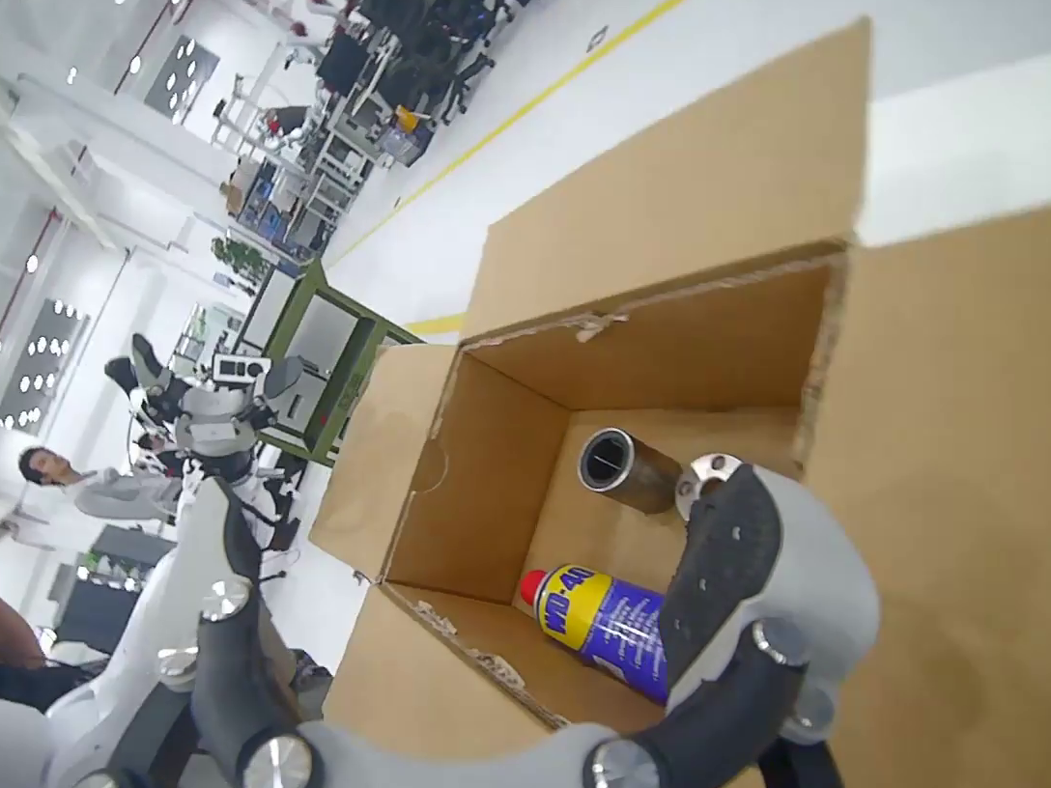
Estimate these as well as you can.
Measured across, the cylinder at (620,468) comes to 0.048 m.
The spray can at (603,617) and the cylinder at (620,468) are 0.112 m apart.
The longest visible dimension of the cylinder at (620,468) is 0.075 m.
